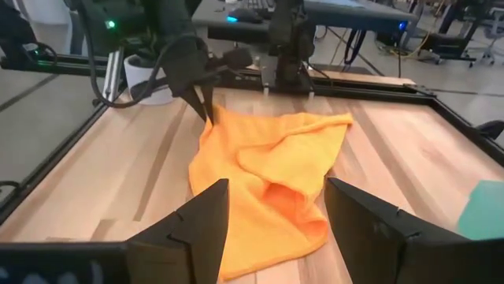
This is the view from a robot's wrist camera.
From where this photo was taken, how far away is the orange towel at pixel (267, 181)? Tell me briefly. About 34.5cm.
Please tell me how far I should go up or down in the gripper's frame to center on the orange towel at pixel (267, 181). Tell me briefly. Move the gripper 11.3cm down.
